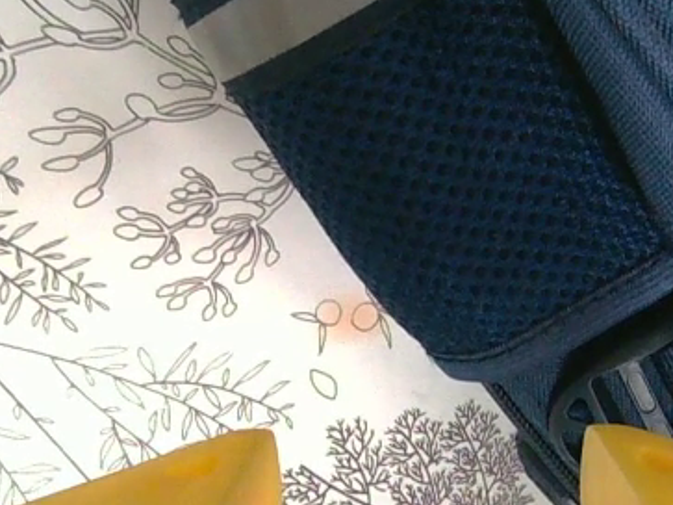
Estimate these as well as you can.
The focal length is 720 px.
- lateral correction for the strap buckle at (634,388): right
